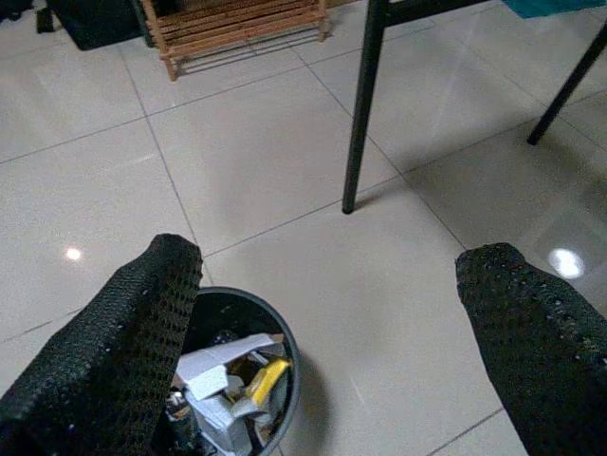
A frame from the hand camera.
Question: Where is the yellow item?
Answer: It is in the dark round bin, among other pieces of rubbish.

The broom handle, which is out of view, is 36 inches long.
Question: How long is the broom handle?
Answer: 36 inches

Question: the depth at the bin @ <284, 347>? Use a full sentence.
Answer: From where the picture was taken, the bin @ <284, 347> is about 20.8 inches away.

Question: What depth does the camera see the spot at <341, 234> at? Use a full sentence.
Answer: Looking through the camera, the spot at <341, 234> is about 33.6 inches away.

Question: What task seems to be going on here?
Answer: The gripper is open above the floor near a bin of rubbish, so it may be throwing something away or picking something up, but the exact task isn't clear.

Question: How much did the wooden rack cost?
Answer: The photo can't show what the rack cost.

